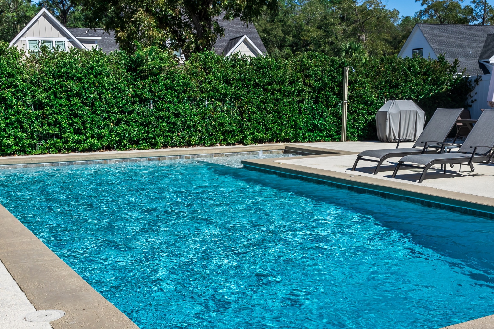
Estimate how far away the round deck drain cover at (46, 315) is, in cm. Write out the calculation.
Endpoints: (24, 316), (64, 315)
Actual size ≈ 24.6 cm
Apparent size = √((64 − 24)² + (316 − 315)²) = 40 px
Focal length ≈ 560 px
Depth = focal length × actual size / apparent size = 560 × 24.6 / 40 = 344.4 cm
